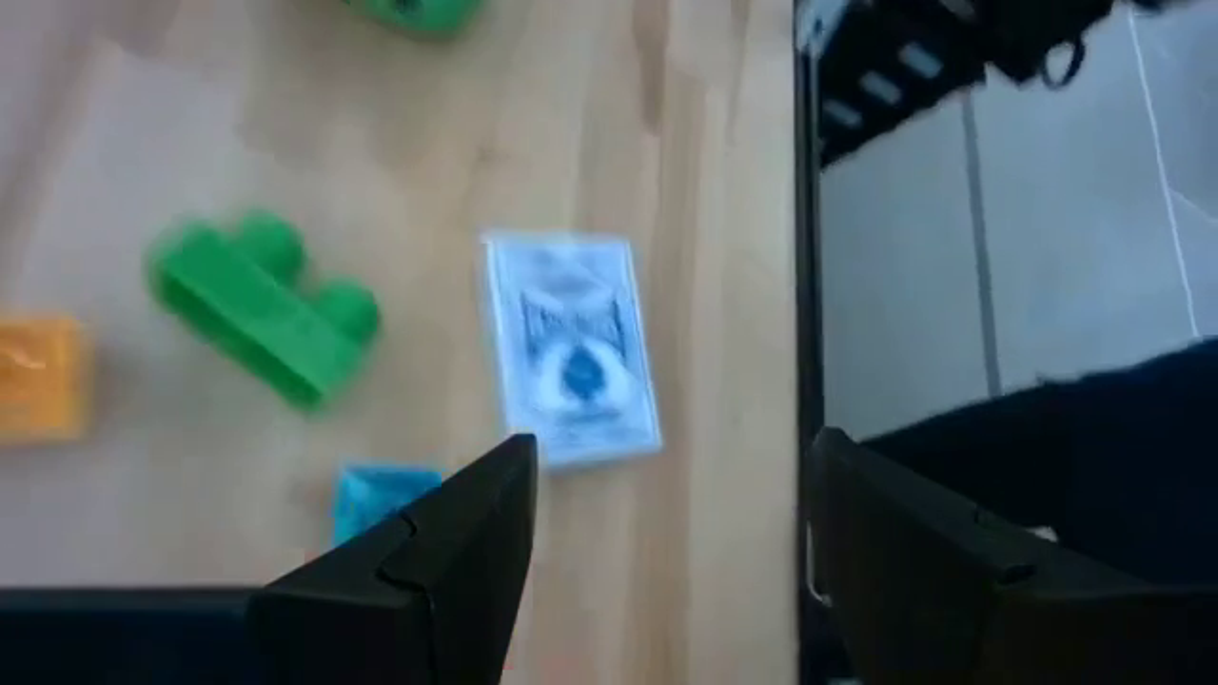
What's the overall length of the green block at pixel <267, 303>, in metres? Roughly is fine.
0.06m.
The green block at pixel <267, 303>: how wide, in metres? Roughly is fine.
0.04m.
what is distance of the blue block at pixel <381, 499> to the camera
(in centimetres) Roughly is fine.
20cm.
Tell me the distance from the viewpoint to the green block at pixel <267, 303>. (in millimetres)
183mm.
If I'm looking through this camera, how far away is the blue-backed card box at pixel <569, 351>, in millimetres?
245mm.
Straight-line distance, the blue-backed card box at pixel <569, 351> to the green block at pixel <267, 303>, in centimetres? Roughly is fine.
11cm.
